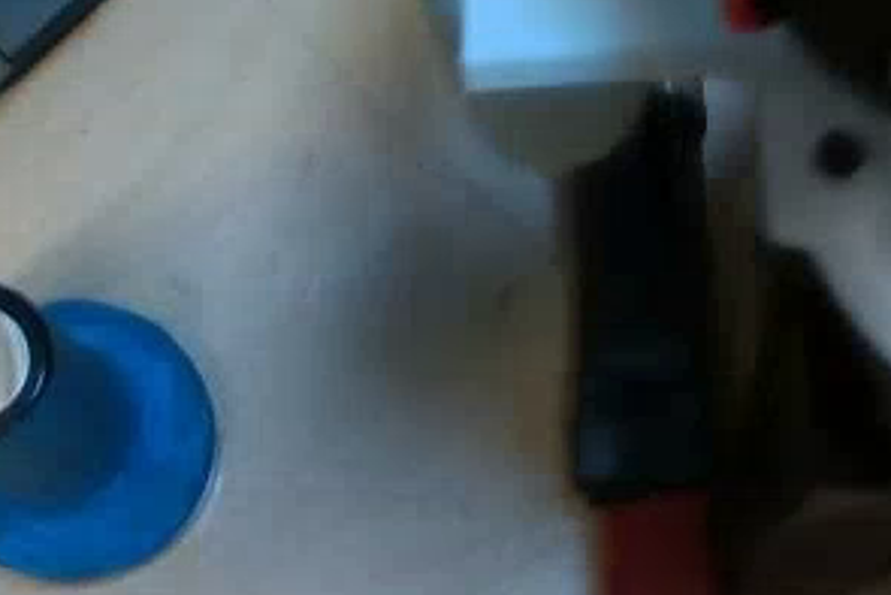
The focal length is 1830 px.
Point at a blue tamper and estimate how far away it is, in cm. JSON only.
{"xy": [64, 415], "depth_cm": 28.2}
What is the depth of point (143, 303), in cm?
34.1
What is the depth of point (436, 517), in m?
0.330
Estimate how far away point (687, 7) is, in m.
0.176
